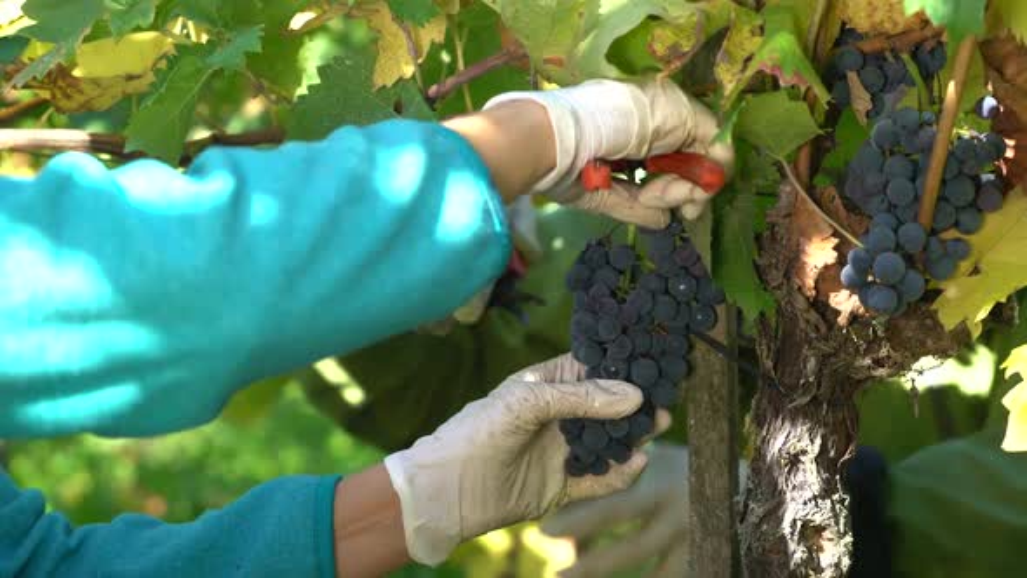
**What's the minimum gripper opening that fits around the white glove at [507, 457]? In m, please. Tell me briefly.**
For the white glove at [507, 457], the width is 0.10 m.

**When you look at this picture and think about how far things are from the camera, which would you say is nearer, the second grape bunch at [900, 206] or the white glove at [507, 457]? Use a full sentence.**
Between the white glove at [507, 457] and the second grape bunch at [900, 206], the nearer to the camera turns out to be the second grape bunch.

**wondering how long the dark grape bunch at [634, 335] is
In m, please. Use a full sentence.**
The maximum extent of the dark grape bunch at [634, 335] is roughly 0.18 m.

